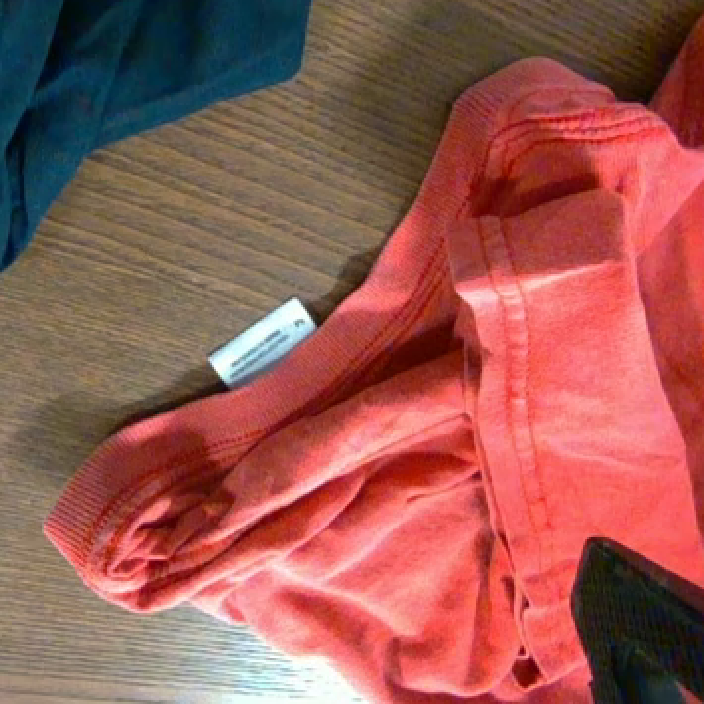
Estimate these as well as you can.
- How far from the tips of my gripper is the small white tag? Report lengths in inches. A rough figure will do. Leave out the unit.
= 4
